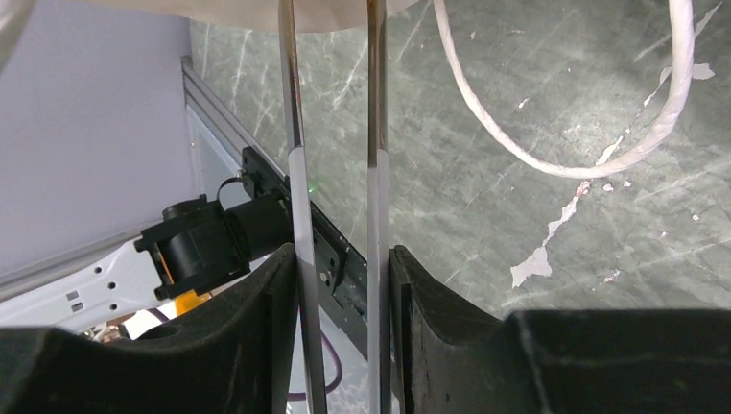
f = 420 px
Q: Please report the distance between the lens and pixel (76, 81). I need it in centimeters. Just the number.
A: 51.1
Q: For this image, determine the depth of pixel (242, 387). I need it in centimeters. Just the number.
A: 7.8
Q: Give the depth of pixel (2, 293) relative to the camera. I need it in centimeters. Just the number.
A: 59.3
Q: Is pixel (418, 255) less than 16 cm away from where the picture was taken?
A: nope
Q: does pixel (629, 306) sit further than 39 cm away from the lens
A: nope
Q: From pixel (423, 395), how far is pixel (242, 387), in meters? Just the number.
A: 0.034
